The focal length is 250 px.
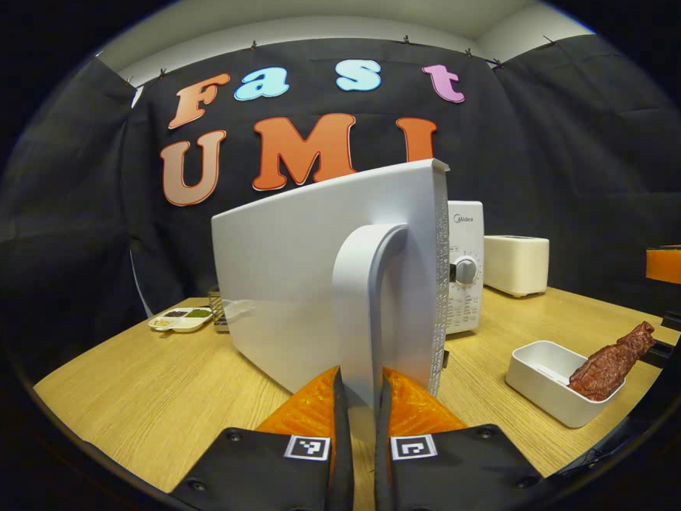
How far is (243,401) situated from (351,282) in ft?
0.89

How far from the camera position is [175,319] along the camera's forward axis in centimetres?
51.1

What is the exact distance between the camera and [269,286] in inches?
8.17

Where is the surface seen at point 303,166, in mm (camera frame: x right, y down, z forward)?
(-130, -351, 801)

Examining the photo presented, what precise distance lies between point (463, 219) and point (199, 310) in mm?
676

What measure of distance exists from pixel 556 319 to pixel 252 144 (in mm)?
1068

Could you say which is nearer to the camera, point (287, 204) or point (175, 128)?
point (287, 204)

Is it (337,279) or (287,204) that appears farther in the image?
(287,204)

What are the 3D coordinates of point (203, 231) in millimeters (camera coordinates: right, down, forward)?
(-520, -102, 831)

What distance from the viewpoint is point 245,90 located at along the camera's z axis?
2.448 ft

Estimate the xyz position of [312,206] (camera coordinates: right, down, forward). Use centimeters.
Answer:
(-1.8, -3.6, 15.4)

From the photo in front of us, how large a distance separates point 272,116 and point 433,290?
3.124 feet

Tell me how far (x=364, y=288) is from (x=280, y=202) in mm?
117

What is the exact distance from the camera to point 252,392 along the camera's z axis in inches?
10.36

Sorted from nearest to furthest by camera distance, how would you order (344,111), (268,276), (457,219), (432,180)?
(432,180) < (268,276) < (457,219) < (344,111)

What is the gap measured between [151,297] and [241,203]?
2.128ft

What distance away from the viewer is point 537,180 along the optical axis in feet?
2.15

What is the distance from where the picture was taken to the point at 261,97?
2.498ft

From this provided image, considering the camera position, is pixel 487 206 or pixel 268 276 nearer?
pixel 268 276

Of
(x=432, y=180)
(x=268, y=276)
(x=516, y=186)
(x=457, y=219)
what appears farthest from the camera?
(x=516, y=186)

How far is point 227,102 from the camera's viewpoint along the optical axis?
74.9 centimetres

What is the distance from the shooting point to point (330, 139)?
2.595ft

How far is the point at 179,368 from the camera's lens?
1.001 ft
